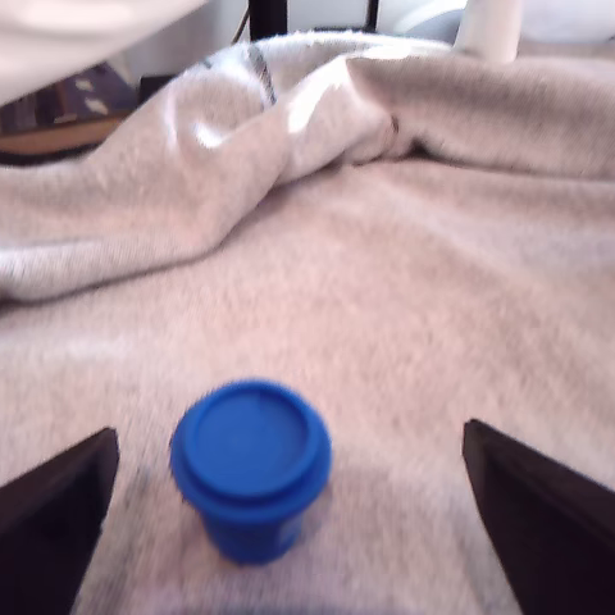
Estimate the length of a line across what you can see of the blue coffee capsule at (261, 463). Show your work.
Physical span ≈ 3.4 cm
Opposite edges: (193, 508), (324, 423)
Span in the image = √((324 - 193)² + (508 - 423)²) = 156 px
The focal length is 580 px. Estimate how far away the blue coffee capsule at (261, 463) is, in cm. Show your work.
Distance from the camera = focal length × physical span / span in the image = 580 × 3.4 / 156 = 12.6 cm
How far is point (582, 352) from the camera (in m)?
0.205
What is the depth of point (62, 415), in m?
0.187
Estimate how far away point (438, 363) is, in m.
0.204
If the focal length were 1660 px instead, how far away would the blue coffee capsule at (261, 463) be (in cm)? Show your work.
Distance from the camera = focal length × physical span / span in the image = 1660 × 3.4 / 156 = 36.2 cm
